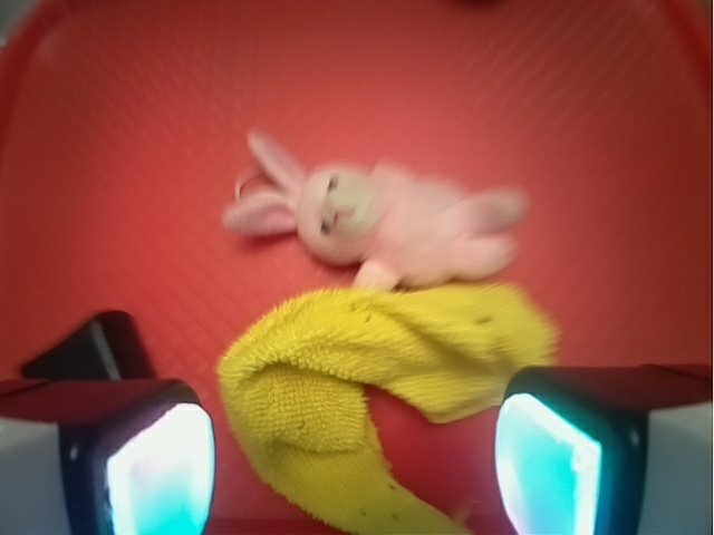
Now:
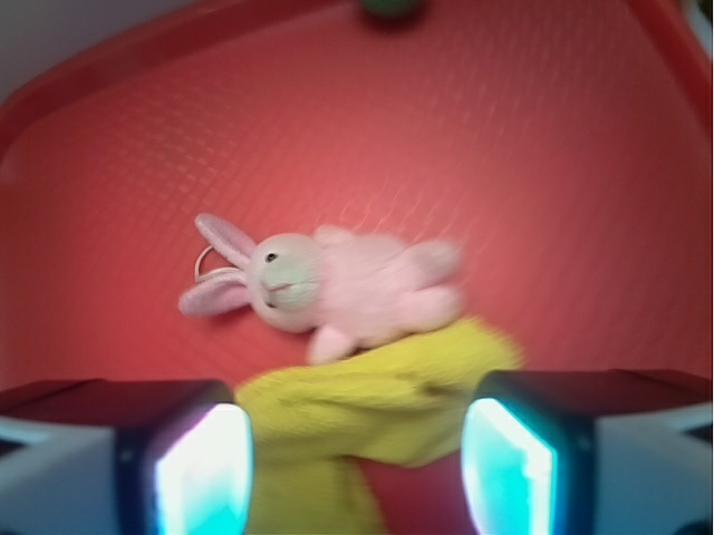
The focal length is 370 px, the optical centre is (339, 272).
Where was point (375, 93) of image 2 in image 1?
[444, 54]
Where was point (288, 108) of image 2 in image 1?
[357, 50]
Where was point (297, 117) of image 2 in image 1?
[364, 60]
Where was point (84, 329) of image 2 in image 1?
[108, 228]
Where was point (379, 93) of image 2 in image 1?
[449, 55]
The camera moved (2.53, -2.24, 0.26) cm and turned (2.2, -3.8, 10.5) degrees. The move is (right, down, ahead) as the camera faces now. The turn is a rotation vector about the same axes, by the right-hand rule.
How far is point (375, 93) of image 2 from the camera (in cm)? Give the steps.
In image 1: (444, 54)
Lens distortion: too large to triangulate
Depth by eye ~ 16.6 cm
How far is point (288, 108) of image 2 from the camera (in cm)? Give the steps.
In image 1: (357, 50)
Lens distortion: small
With the camera's turn undone = (357, 50) rotated by (-2.2, 3.8, -10.5) degrees = (342, 67)
Shift in x = 342 - 288 = 54 px
Pixels from centre = 342 - 339 = 3 px
Depth = (focal length * move right - pixels from centre * move ahead) / shift = (370 * 2.53 - 3 * 0.26) / 54 = (936.1 - 0.78) / 54 = 935.32 / 54 = 17.3 cm
